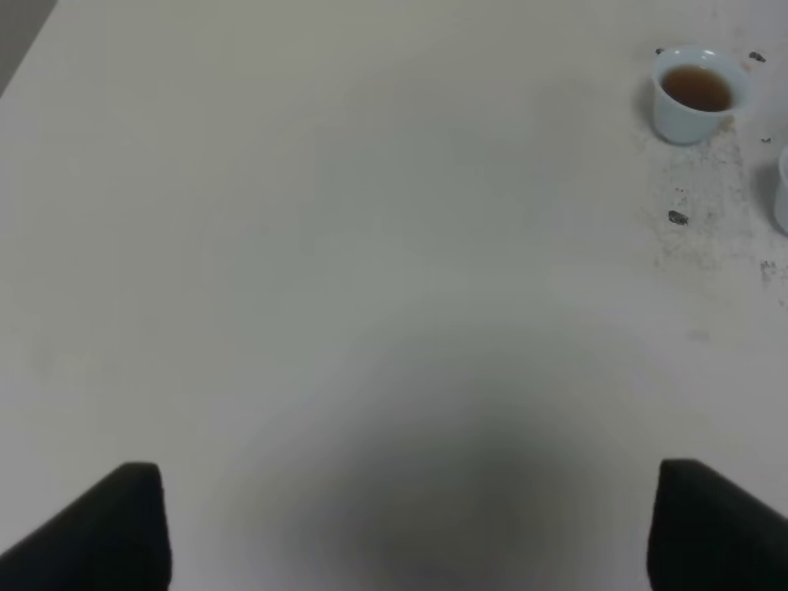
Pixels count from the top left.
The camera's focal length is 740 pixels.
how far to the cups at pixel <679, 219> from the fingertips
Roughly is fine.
About 36 cm
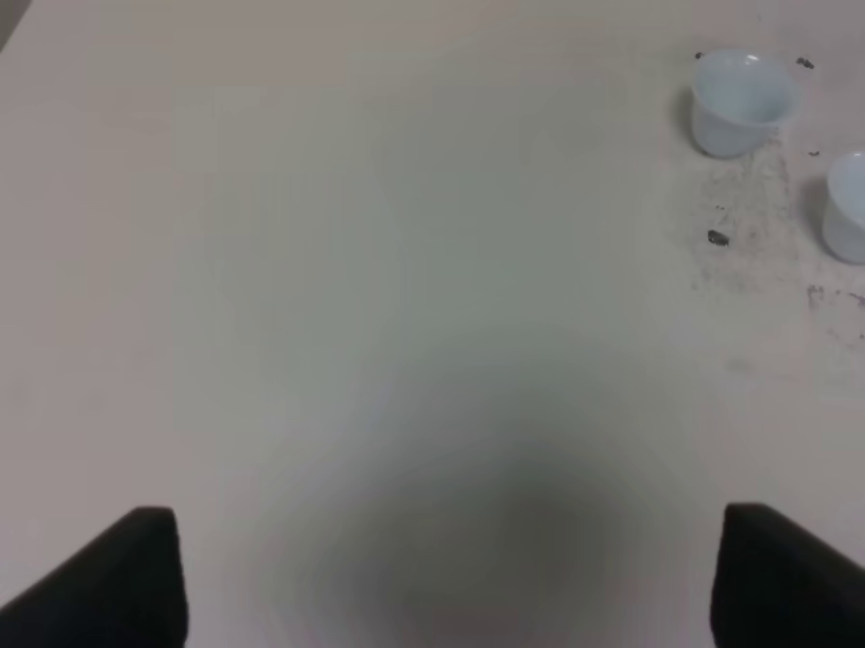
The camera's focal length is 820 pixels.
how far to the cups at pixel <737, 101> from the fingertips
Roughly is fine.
About 41 cm
